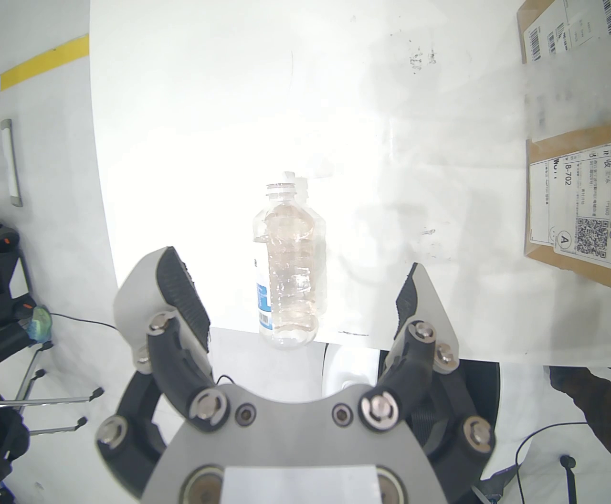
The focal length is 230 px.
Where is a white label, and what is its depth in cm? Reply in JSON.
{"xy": [261, 259], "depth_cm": 22.2}
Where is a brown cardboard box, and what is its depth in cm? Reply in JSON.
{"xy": [533, 154], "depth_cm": 19.3}
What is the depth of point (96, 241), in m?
1.112
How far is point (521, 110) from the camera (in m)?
0.194
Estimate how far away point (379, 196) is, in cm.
24.1
